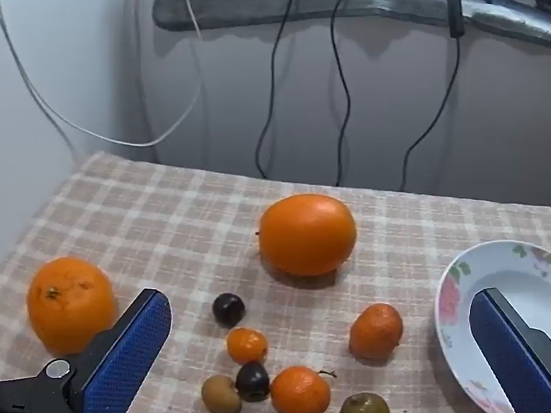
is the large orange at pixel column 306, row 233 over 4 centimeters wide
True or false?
true
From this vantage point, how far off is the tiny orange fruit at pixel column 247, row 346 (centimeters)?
21.7
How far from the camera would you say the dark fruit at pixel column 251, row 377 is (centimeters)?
19.8
